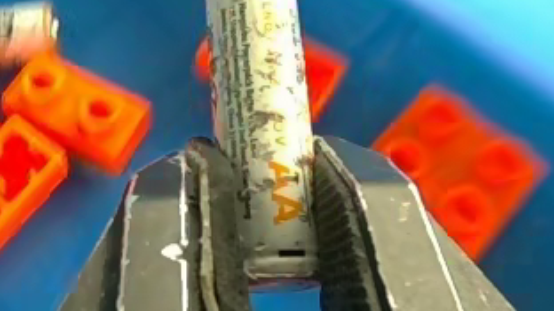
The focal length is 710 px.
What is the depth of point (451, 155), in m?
0.150
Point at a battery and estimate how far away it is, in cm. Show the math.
Position in the image: (260, 103)
Edge pixels: (213, 125), (310, 114)
Apparent size = √((310 − 213)² + (125 − 114)²) = 98 px
Actual size ≈ 1.4 cm
Depth = focal length × actual size ÷ apparent size = 710 × 1.4 ÷ 98 = 10.1 cm
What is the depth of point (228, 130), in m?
0.099
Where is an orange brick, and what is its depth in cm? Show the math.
Position in the image: (87, 112)
Edge pixels: (17, 75), (139, 143)
Apparent size = √((139 − 17)² + (143 − 75)²) = 140 px
Actual size ≈ 3.1 cm
Depth = focal length × actual size ÷ apparent size = 710 × 3.1 ÷ 140 = 15.7 cm
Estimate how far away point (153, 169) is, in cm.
8.4
